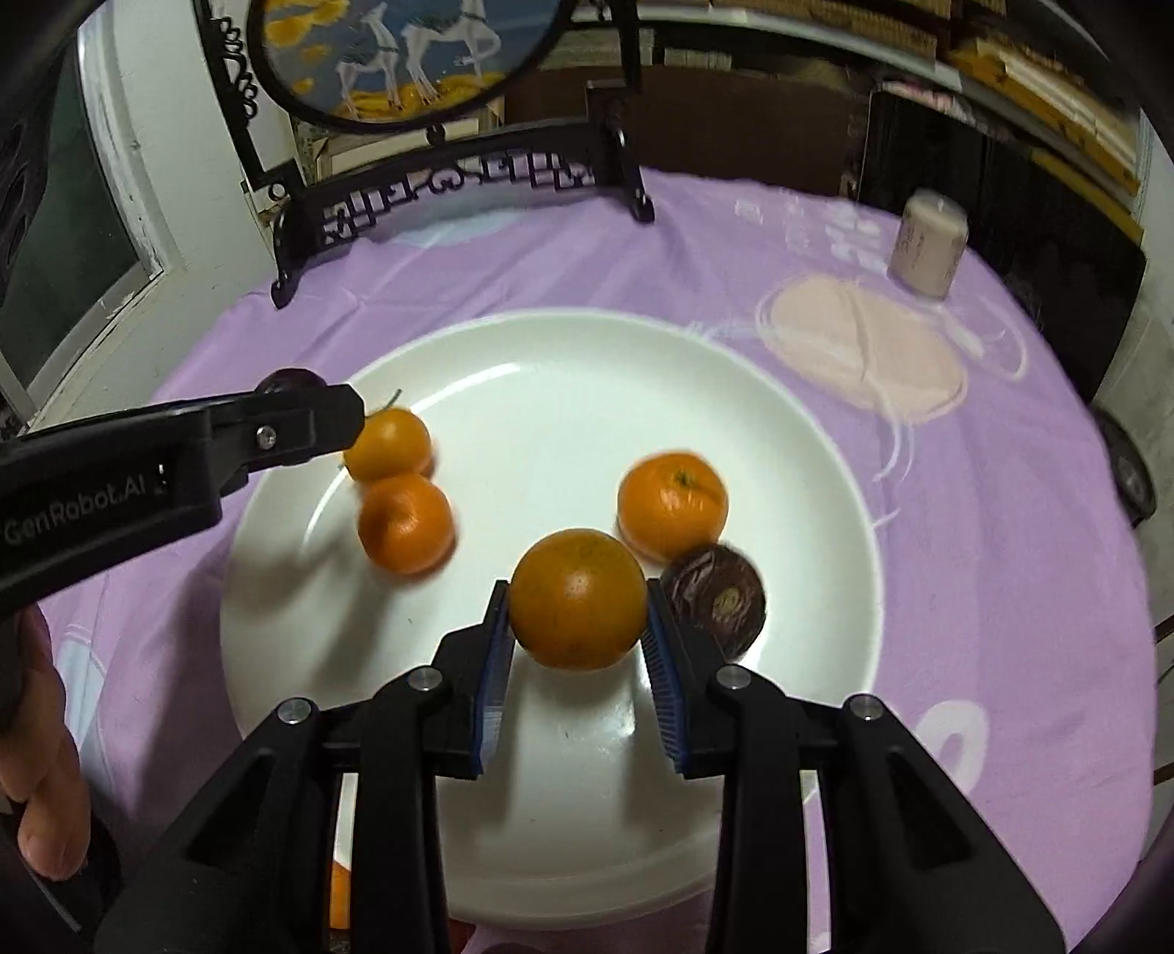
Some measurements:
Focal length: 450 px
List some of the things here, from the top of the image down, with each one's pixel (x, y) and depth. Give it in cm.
- black decorative stand: [312, 220], 36.6 cm
- white plate: [536, 420], 21.7 cm

